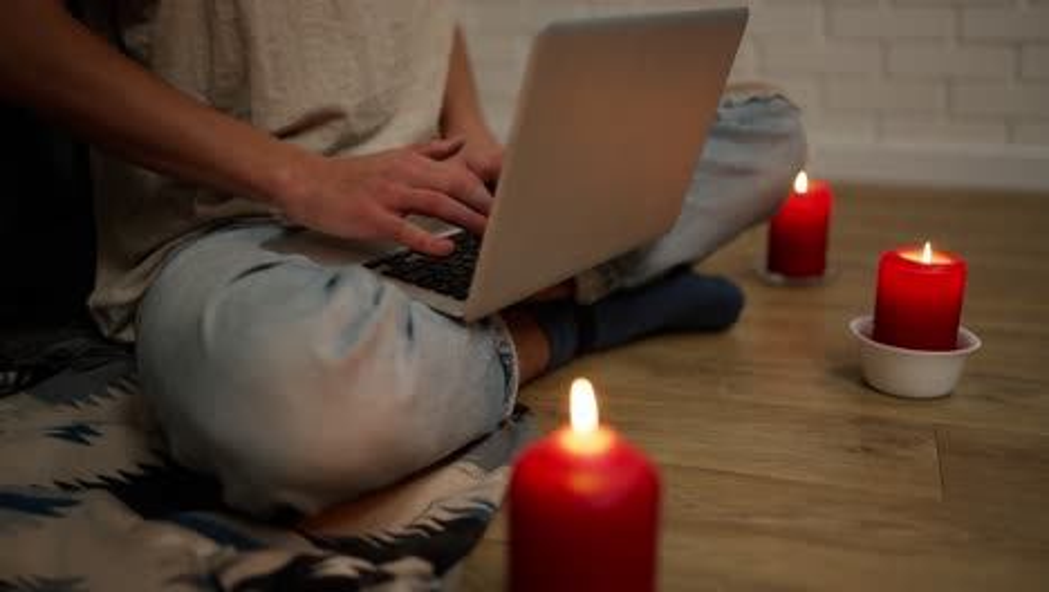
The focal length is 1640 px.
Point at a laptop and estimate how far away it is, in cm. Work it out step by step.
Location: (574, 160)
Endpoints: (418, 299), (745, 12)
Size in the image = sqrt((745 - 418)^2 + (299 - 12)^2) = 435 px
True size: about 30.6 cm
Distance = focal length * true size / size in the image = 1640 * 30.6 / 435 = 115.4 cm
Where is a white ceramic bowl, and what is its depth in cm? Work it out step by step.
Location: (911, 364)
Endpoints: (861, 357), (960, 371)
Size in the image = sqrt((960 - 861)^2 + (371 - 357)^2) = 100 px
True size: about 8.0 cm
Distance = focal length * true size / size in the image = 1640 * 8.0 / 100 = 131.2 cm
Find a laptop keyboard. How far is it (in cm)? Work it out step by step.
Location: (435, 267)
Endpoints: (366, 265), (476, 263)
Size in the image = sqrt((476 - 366)^2 + (265 - 263)^2) = 110 px
True size: about 8.3 cm
Distance = focal length * true size / size in the image = 1640 * 8.3 / 110 = 123.7 cm
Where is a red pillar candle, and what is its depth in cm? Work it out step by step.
Location: (920, 299)
Endpoints: (911, 348), (926, 243)
Size in the image = sqrt((926 - 911)^2 + (348 - 243)^2) = 106 px
True size: about 8.4 cm
Distance = focal length * true size / size in the image = 1640 * 8.4 / 106 = 130.0 cm
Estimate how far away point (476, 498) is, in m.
1.136
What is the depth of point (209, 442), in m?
1.086
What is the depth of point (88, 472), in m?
1.173
